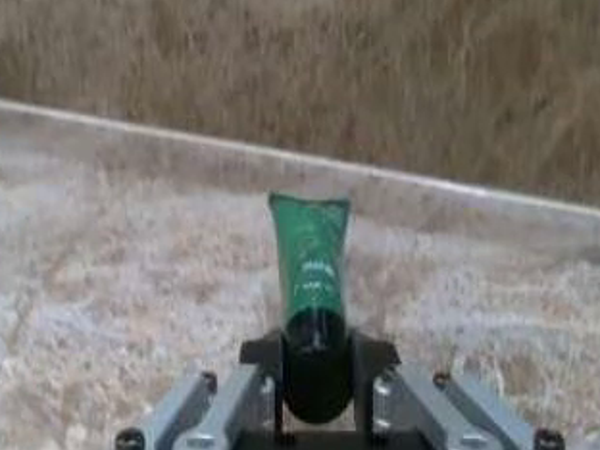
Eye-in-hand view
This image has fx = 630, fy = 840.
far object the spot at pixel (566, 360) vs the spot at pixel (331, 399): spot at pixel (566, 360)
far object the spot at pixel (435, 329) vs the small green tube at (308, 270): spot at pixel (435, 329)
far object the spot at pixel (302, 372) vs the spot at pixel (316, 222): spot at pixel (316, 222)
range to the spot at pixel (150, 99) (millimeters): 418
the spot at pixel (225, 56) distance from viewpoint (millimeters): 396
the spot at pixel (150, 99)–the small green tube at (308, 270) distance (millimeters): 222
